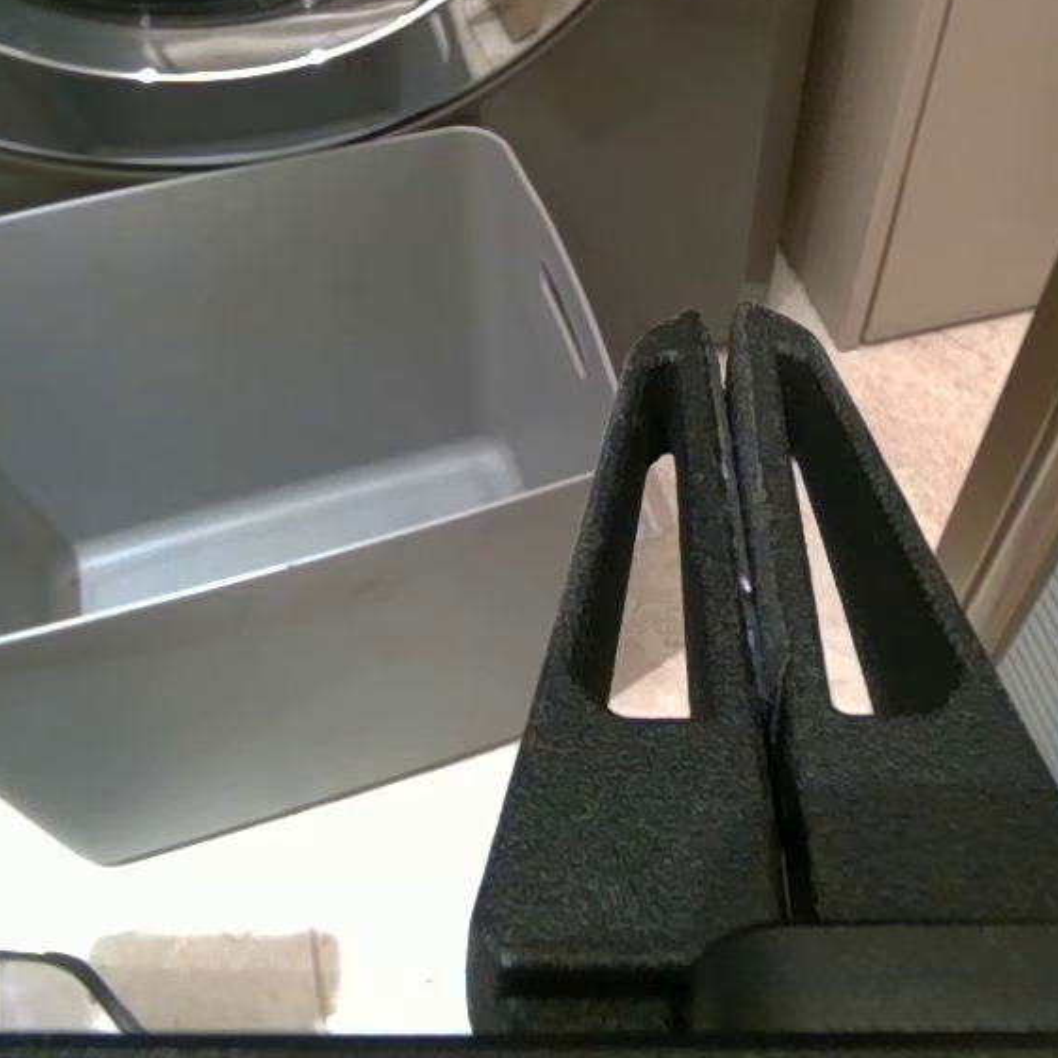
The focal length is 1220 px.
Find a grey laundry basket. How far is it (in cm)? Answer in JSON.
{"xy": [208, 413], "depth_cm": 78.1}
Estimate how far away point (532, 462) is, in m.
0.82
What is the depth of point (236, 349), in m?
0.75
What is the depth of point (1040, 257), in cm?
91.4
